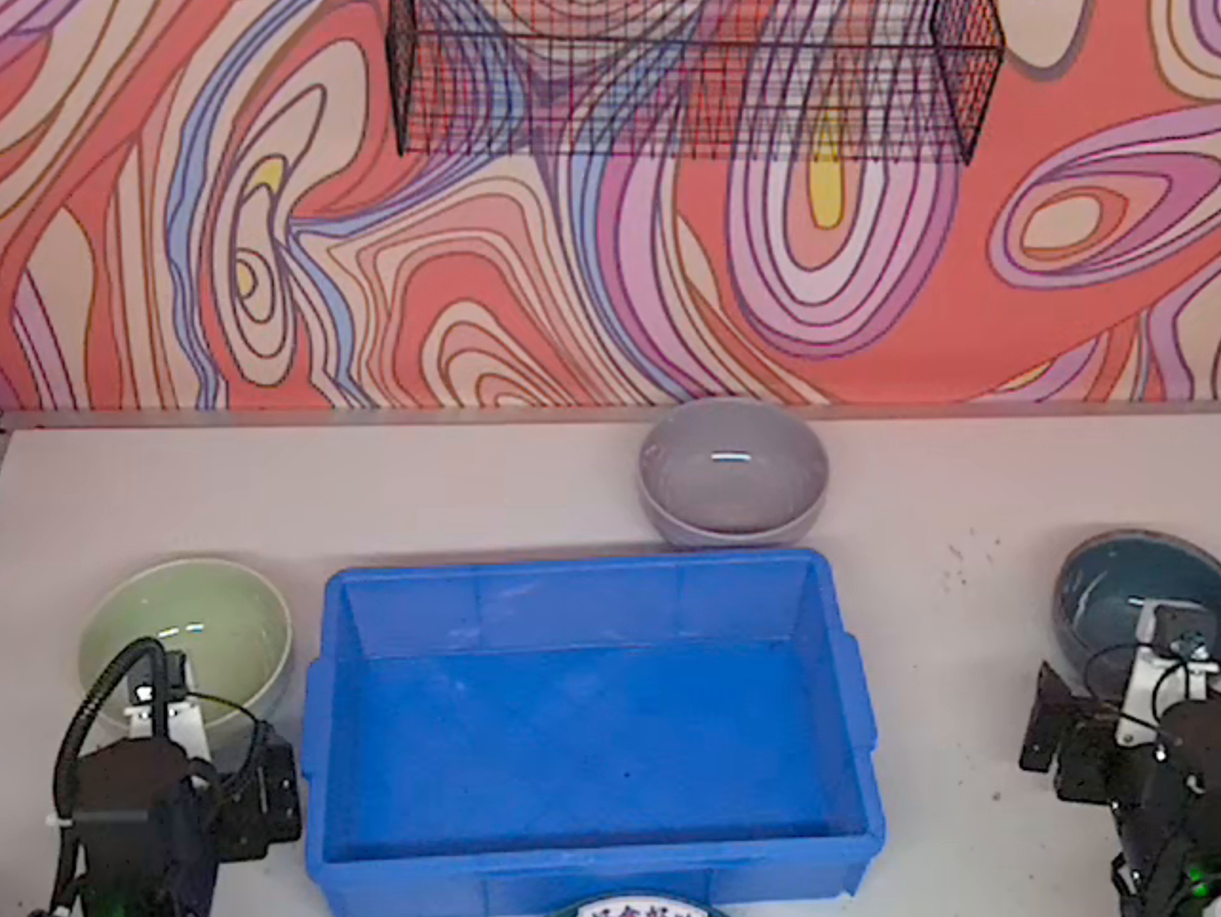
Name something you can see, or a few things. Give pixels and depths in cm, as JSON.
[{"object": "grey purple bowl", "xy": [738, 470], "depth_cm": 115.8}]
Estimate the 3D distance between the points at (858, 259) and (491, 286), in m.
0.311
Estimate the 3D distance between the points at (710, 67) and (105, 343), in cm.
57.0
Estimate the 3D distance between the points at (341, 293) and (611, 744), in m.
0.454
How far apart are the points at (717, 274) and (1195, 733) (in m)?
0.583
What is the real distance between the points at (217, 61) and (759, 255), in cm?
45.7
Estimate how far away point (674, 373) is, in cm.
126.0
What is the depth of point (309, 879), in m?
0.862
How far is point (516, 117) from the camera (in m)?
1.068
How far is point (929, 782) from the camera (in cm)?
100.9
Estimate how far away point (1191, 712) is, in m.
0.780
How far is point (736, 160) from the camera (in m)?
1.113
